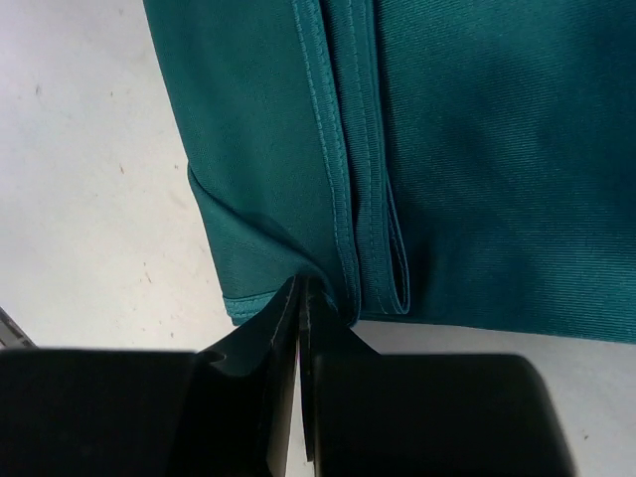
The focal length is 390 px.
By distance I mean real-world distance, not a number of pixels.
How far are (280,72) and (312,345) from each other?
9.1 centimetres

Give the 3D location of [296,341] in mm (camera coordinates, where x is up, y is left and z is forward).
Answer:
(-21, 5, 85)

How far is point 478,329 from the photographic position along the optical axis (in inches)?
5.12

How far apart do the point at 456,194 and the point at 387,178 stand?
0.02m

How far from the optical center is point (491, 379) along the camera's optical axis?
3.2 centimetres

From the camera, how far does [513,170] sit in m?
0.11

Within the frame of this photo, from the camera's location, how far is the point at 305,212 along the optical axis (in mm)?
139

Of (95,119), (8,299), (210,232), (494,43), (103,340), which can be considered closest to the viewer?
(494,43)

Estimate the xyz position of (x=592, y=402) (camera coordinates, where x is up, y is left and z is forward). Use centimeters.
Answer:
(-4.9, -8.5, 11.9)

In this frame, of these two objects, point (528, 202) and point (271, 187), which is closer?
point (528, 202)

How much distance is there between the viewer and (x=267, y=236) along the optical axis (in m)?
0.15

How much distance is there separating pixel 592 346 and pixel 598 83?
0.07 meters

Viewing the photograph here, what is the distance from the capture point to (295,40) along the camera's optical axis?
12.2 cm

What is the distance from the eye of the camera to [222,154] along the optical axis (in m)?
0.15

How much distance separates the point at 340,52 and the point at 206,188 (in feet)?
0.24

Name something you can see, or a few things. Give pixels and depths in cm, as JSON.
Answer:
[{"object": "napkin", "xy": [497, 149], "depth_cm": 10.7}]

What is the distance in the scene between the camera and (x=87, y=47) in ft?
0.56

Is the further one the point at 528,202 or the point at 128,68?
the point at 128,68
